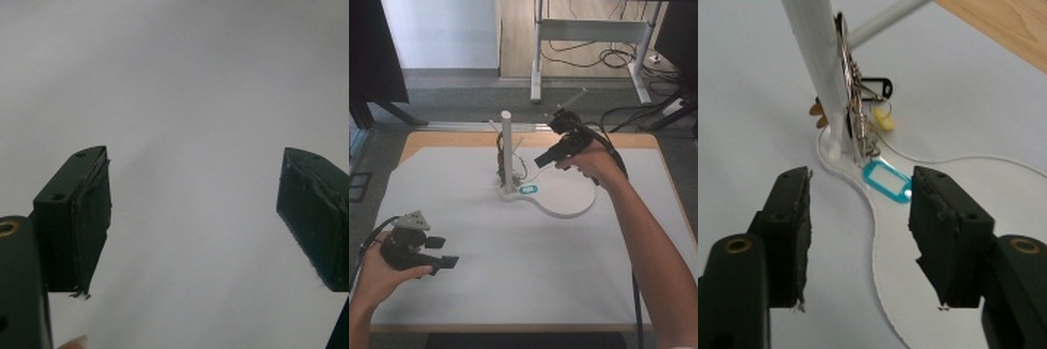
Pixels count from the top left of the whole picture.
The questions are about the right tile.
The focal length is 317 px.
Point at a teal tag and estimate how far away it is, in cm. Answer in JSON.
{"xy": [886, 180], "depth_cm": 26.8}
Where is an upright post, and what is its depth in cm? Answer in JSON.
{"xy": [817, 58], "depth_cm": 16.2}
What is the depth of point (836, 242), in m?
0.27
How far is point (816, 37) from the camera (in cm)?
14.7
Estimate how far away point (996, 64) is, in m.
0.29
